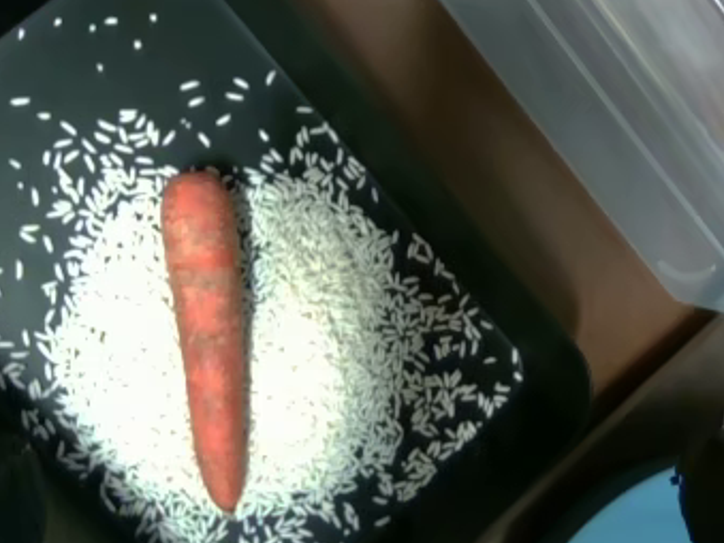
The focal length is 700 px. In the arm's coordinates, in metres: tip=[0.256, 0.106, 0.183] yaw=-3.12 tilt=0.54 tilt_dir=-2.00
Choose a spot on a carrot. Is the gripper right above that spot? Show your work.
Carrot: pixel (197, 210)
Going straight down, the gripper lands at: (240, 325)
Offset right in the image: about -0.016 m
Offset up in the image: about 0.043 m
Image right, in the arm's axes = (cos(yaw), sin(yaw)) = (cos(-3.12), sin(-3.12)) = (-1.000, -0.022)
Image up, in the arm's axes = (-sin(yaw), cos(yaw)) = (0.022, -1.000)
Move = offset right * image right + offset up * image up = -0.016 * (-1.000, -0.022) + 0.043 * (0.022, -1.000) = (0.017, -0.043) m
Target = tip + move = (0.256, 0.106) + (0.017, -0.043) = (0.273, 0.063) m
Length of the move = sqrt(0.017^2 + (-0.043)^2) = 0.046 m
Lined up (within 0.02 m)? 0.046 >= 0.02, so no
